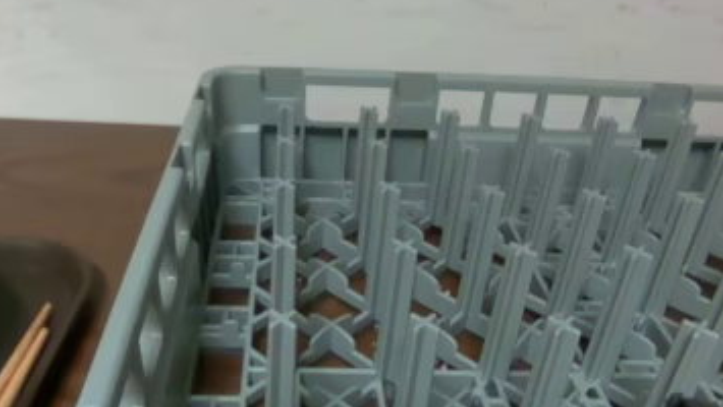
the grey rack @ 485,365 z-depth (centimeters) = 33.0
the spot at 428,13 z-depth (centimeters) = 56.9
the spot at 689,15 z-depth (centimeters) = 58.6
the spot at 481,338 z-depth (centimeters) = 37.2
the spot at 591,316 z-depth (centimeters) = 38.3
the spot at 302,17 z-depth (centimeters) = 56.4
